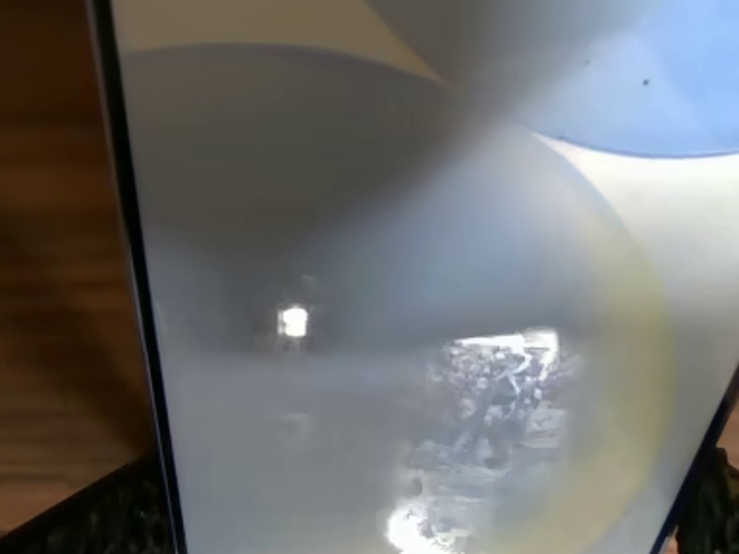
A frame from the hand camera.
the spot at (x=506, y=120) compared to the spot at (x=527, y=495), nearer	spot at (x=506, y=120)
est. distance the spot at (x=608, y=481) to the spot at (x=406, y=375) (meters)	0.035
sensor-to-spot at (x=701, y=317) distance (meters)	0.074
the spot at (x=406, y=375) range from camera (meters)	0.079
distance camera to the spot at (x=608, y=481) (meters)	0.087
